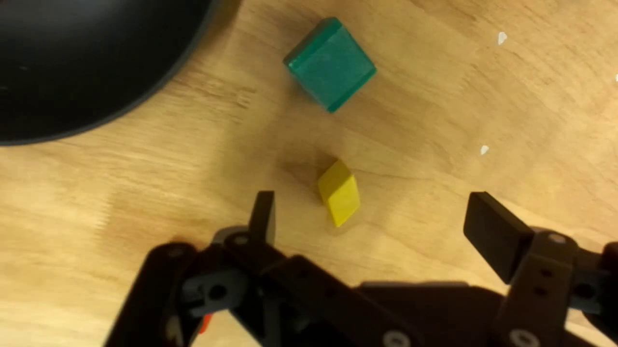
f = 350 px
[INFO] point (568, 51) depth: 0.22 metres
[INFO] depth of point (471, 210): 0.16 metres
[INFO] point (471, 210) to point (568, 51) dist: 0.14 metres
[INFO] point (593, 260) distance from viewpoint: 0.11 metres
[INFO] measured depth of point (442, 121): 0.22 metres
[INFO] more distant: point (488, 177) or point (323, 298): point (488, 177)
